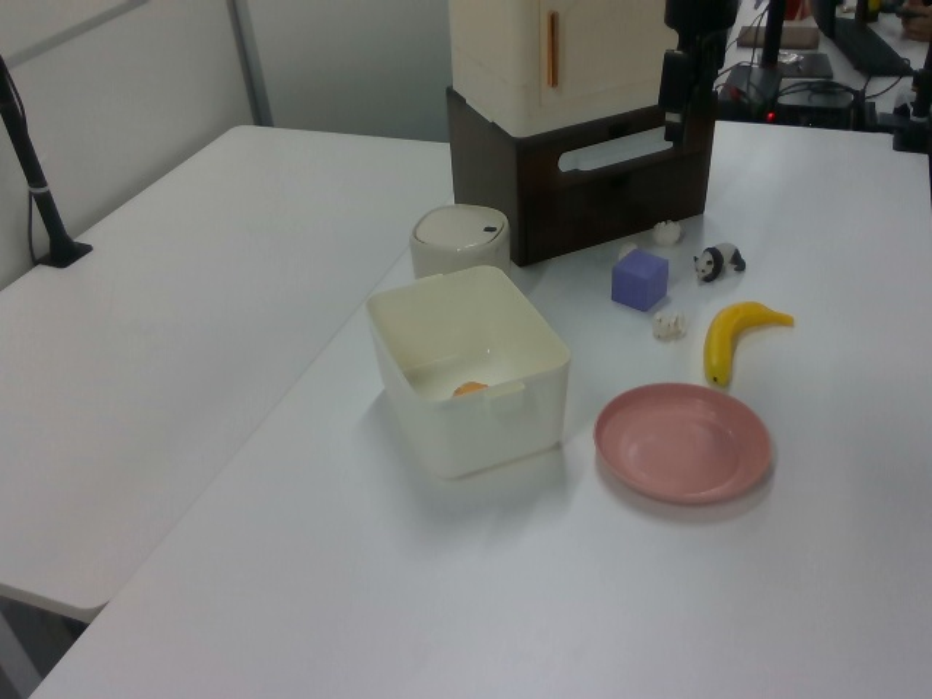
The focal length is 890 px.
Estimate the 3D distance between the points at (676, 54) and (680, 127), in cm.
8.6
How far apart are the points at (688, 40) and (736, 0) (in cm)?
6.0
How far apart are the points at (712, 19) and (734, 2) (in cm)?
3.0
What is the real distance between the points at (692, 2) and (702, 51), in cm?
5.9
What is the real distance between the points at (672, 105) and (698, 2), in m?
0.104
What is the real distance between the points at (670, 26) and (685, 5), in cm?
3.0
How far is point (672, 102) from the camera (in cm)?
93.9
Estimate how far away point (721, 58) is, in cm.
102.3
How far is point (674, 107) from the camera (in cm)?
93.7
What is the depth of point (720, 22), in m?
0.917
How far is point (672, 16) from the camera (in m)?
0.931
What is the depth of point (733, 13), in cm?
92.2
